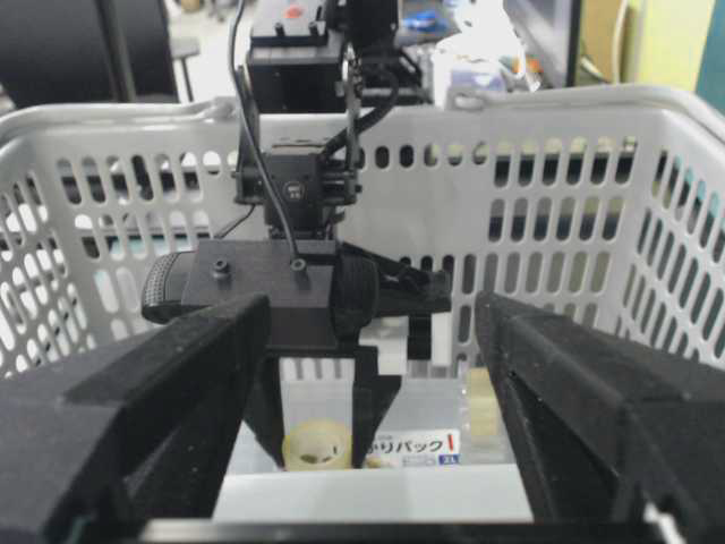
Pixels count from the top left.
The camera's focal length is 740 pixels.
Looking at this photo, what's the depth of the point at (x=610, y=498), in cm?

11.5 cm

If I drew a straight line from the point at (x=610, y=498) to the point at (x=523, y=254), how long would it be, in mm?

397 mm

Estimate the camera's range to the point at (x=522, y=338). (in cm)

12.2 cm

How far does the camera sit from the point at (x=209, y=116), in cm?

44.4 cm

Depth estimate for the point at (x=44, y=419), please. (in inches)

3.3 in

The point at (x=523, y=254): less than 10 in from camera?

no

